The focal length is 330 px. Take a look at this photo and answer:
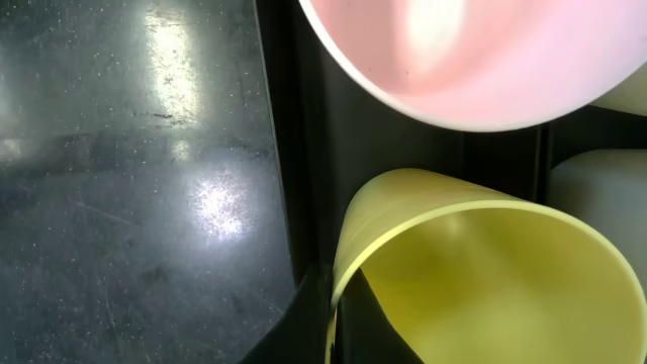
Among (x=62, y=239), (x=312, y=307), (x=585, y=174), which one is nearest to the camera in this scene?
(x=312, y=307)

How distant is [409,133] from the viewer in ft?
0.48

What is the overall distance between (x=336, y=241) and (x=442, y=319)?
5.4cm

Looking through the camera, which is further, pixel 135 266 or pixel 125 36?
pixel 135 266

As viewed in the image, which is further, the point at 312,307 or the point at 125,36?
the point at 125,36

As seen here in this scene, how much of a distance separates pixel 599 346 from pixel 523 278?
0.03 meters

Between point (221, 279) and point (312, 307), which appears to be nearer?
point (312, 307)

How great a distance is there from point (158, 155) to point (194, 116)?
24mm

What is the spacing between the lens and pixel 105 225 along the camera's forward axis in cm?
15.3

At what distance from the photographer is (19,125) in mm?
142

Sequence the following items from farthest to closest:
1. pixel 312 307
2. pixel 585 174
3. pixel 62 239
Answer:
pixel 62 239 → pixel 585 174 → pixel 312 307

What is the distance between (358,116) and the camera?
0.14 metres

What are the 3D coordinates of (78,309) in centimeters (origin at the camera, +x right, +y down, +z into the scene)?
(-11.8, 6.3, 16.2)

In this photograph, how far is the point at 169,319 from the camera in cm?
16.4

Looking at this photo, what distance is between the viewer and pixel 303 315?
68 mm

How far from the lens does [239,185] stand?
0.500ft

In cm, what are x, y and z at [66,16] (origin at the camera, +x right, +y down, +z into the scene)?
(-10.3, -6.9, 13.4)

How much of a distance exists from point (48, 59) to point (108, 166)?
5.0 cm

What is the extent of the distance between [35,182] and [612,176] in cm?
24.0

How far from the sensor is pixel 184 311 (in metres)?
0.16

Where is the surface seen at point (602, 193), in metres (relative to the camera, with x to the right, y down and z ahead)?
(0.107, 0.004, 0.121)

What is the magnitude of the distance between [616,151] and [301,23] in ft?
0.46

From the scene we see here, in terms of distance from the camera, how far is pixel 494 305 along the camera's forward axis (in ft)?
0.39
